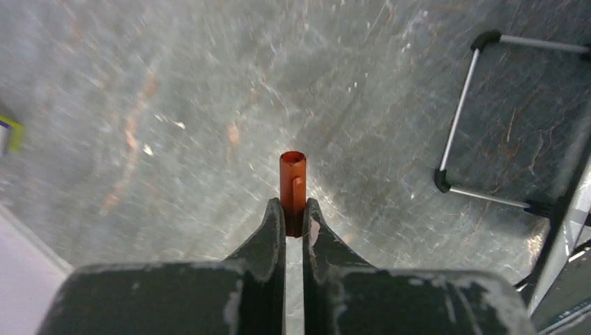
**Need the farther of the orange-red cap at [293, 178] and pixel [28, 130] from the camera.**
Depth comparison of the orange-red cap at [293, 178] and pixel [28, 130]: the farther is pixel [28, 130].

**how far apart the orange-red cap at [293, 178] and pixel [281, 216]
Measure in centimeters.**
The estimated distance from pixel [281, 216] to the orange-red cap at [293, 178] is 1.6 cm.

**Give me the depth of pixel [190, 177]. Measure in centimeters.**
In camera coordinates, pixel [190, 177] has a depth of 32.8 cm.

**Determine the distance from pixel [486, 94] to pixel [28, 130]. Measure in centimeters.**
The vector from pixel [486, 94] to pixel [28, 130] has a length of 47.9 cm.

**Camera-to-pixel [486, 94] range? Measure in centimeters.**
The estimated depth of pixel [486, 94] from the camera is 29.3 cm.

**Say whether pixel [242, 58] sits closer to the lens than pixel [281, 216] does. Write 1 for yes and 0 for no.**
0

